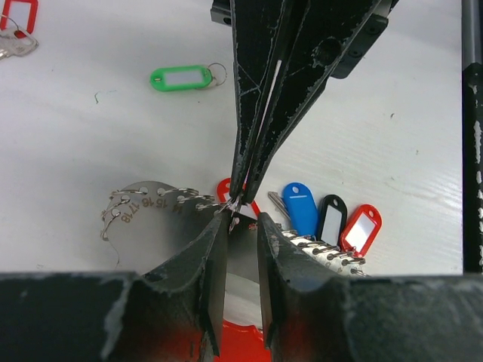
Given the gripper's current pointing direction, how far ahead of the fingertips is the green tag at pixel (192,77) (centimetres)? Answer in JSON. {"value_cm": 13.5}
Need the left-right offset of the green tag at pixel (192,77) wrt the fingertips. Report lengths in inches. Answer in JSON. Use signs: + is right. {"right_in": -1.6}
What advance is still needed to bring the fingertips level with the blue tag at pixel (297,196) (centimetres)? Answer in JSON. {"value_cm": 4.7}
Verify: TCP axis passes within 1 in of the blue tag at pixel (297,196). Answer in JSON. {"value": false}
